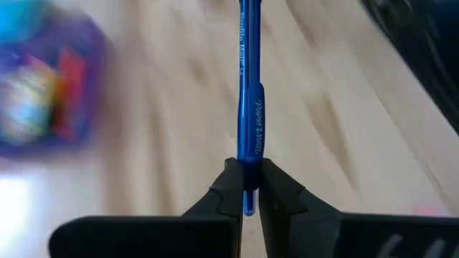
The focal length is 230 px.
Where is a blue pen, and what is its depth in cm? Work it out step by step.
Position in the image: (249, 107)
Edges: (239, 108), (264, 108)
Span in pixels = 264 - 239 = 25 px
True span ≈ 1.1 cm
Distance = focal length * true span / span in pixels = 230 * 1.1 / 25 = 10.1 cm
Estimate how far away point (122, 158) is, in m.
0.294
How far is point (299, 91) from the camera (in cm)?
29.3
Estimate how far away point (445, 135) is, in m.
0.247
